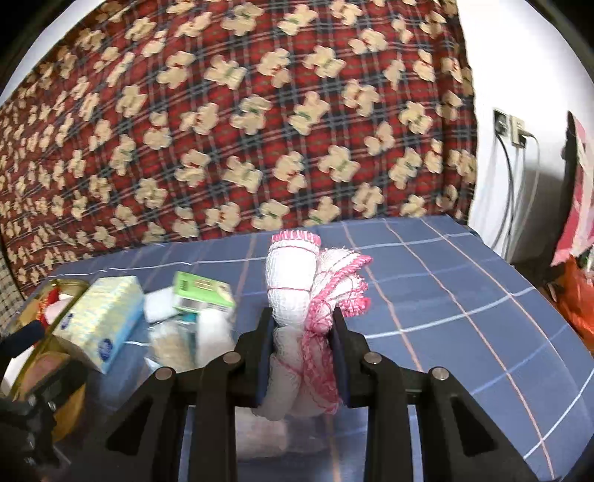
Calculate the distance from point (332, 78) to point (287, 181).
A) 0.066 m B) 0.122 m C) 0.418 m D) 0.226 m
D) 0.226 m

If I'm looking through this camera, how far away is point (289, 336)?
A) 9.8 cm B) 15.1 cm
A) 9.8 cm

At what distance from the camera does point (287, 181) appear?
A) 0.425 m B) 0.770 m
A) 0.425 m

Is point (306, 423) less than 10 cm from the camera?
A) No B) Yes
A) No

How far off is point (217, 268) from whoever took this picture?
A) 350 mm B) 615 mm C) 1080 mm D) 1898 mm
A) 350 mm

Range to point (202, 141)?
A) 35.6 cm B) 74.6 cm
A) 35.6 cm

